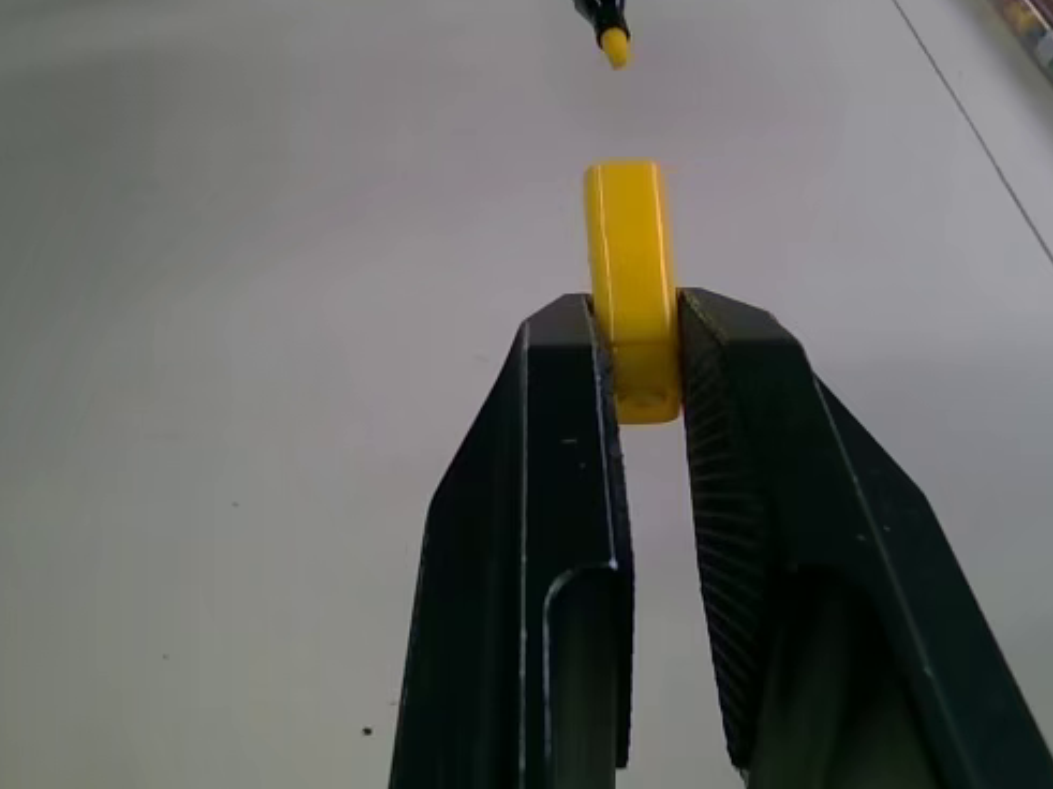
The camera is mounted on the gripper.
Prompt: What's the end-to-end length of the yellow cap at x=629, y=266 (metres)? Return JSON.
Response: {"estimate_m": 0.032}

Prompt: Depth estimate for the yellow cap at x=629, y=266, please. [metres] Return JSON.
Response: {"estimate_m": 0.098}

